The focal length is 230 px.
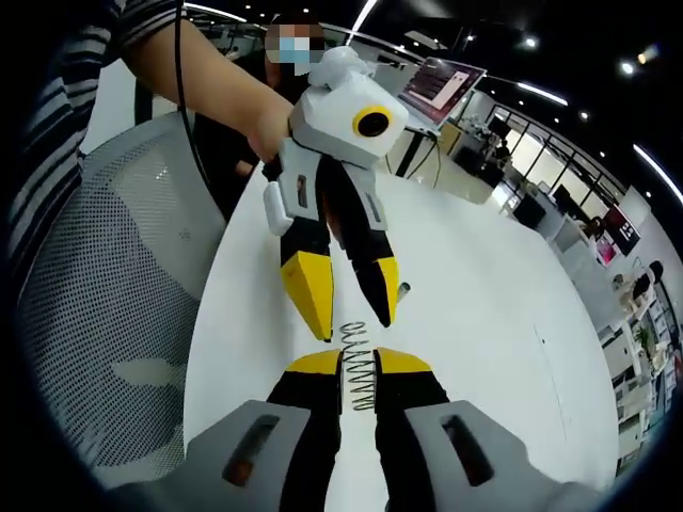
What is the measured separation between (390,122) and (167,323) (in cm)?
27.6

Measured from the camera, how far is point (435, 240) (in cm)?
42.6

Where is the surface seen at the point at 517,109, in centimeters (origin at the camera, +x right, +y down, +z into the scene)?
(432.6, -375.9, 373.3)

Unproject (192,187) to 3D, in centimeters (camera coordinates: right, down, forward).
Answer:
(-18.9, -8.1, 21.6)

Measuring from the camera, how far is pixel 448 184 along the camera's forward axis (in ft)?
10.881

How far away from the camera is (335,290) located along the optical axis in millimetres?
272

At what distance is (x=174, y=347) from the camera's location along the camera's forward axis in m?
0.173

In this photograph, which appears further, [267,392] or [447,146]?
[447,146]

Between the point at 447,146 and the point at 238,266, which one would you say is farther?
the point at 447,146

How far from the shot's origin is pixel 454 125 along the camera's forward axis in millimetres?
4215

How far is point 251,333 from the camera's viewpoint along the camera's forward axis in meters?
0.202

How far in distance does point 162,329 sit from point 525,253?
2.889 feet

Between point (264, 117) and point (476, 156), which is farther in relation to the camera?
point (476, 156)

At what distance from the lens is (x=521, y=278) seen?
45.8 cm

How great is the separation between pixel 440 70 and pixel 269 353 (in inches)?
33.85

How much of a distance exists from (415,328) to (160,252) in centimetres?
31.0

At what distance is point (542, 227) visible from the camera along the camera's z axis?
3.195 metres
